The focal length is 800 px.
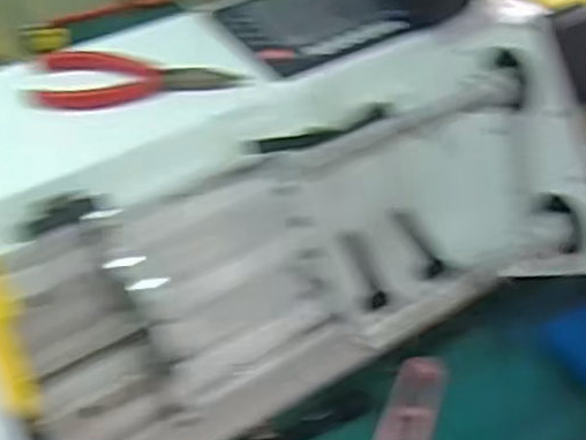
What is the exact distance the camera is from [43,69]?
0.486 meters

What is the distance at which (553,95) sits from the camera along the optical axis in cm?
40.3

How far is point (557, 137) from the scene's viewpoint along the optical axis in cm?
40.8

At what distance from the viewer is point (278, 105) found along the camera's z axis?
47.8 centimetres

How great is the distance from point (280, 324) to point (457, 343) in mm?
129

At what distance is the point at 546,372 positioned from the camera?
1.648 feet

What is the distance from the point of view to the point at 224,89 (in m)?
0.486

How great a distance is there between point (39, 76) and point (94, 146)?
0.055 m

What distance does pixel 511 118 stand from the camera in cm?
43.1

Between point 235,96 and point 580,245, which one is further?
point 235,96

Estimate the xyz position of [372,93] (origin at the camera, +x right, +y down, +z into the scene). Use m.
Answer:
(0.048, -0.077, 0.487)

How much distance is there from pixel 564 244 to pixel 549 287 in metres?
0.136

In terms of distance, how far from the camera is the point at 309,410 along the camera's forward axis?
18.57 inches

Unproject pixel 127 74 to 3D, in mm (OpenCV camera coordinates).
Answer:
(-100, -89, 490)

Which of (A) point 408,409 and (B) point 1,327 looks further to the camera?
(A) point 408,409

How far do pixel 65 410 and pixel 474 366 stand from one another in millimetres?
250

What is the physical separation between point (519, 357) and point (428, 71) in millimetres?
190

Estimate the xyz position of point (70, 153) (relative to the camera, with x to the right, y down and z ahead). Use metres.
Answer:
(-0.129, -0.039, 0.471)

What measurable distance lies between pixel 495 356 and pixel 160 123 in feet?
0.836

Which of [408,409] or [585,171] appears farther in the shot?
[408,409]

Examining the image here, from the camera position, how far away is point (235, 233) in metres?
0.449

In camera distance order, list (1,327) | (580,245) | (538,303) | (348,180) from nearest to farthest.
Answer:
(1,327) → (580,245) → (348,180) → (538,303)

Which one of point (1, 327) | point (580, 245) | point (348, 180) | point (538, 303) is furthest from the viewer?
point (538, 303)
